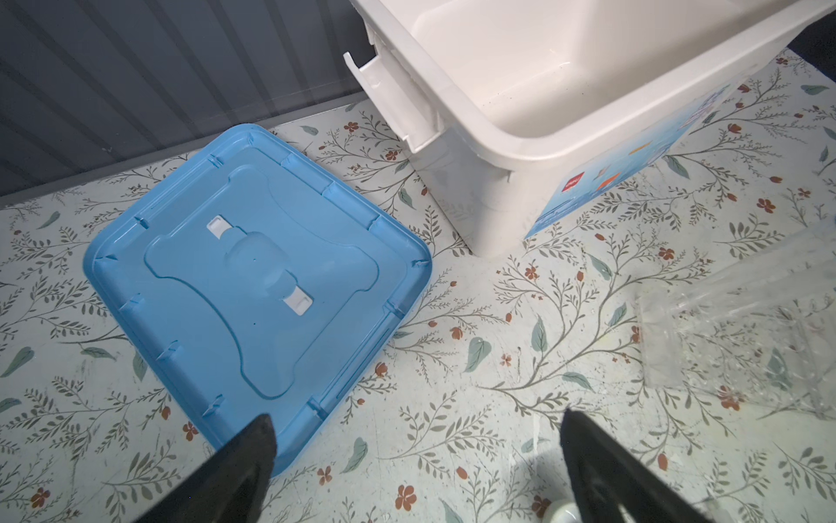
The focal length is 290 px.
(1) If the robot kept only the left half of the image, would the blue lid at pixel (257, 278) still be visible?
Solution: yes
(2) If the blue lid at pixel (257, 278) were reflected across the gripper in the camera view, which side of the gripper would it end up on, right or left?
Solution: right
